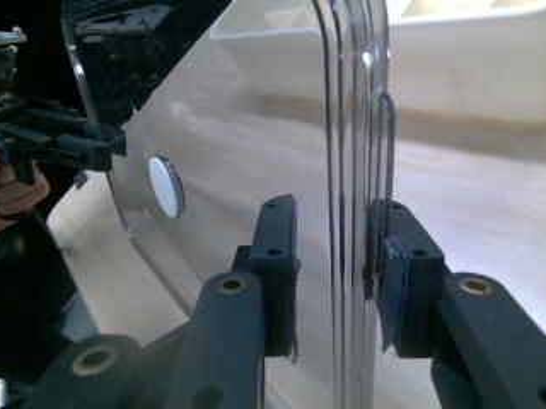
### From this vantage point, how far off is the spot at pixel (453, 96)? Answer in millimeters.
roughly 205 mm

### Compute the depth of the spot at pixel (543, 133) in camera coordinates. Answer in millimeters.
roughly 186 mm

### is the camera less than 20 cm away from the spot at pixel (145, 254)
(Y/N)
N

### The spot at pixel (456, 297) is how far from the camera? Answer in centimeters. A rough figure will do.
roughly 7 cm

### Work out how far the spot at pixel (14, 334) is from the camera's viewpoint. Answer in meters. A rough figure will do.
roughly 0.45 m

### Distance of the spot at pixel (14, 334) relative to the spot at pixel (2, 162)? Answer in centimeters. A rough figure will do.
roughly 25 cm

